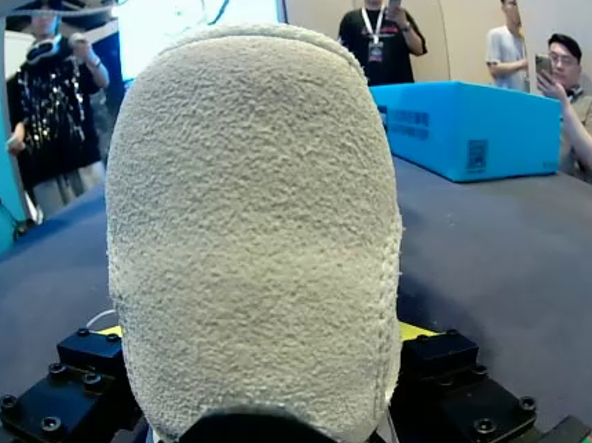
Seen from the camera, pixel x=174, y=21 lies at a depth of 139.5 centimetres.
Seen from the camera, pixel x=387, y=76 lies at a depth of 158.9 centimetres.
Seen from the camera, pixel x=66, y=219 lies at a depth of 34.0 centimetres.
Seen from the camera, pixel x=59, y=222 lies at a depth of 33.0 centimetres.
Seen from the camera, pixel x=441, y=317 lies at a depth of 14.7 centimetres.
Seen from the camera, pixel x=354, y=396 lies at a depth of 5.5 centimetres.
Along the camera's viewing axis, pixel x=39, y=352 is 11.4 centimetres out.
The straight-line distance between pixel x=66, y=219 and pixel x=354, y=396 is 46.1 centimetres.
